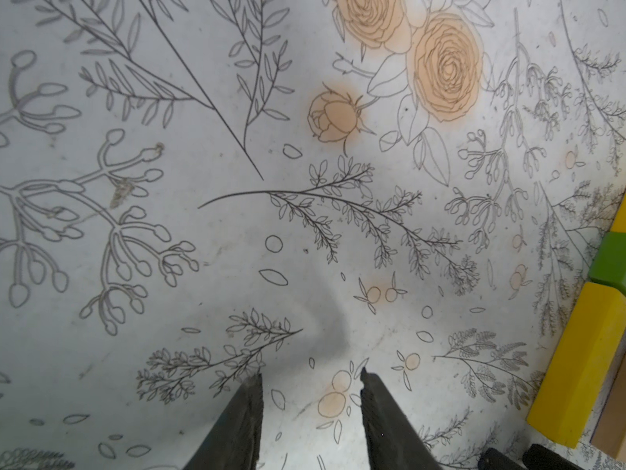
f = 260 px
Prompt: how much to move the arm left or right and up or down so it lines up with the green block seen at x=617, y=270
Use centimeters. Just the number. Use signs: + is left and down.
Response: (-18.4, -0.1)

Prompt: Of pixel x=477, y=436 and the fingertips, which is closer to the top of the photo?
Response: The fingertips.

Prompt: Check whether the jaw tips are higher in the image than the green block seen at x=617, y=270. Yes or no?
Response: No.

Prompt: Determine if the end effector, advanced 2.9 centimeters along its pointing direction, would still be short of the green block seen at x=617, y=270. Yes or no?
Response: Yes.

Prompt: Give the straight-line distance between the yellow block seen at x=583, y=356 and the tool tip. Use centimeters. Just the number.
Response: 17.0

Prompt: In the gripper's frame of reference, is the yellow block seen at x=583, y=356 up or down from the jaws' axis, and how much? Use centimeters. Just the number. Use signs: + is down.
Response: 3.9

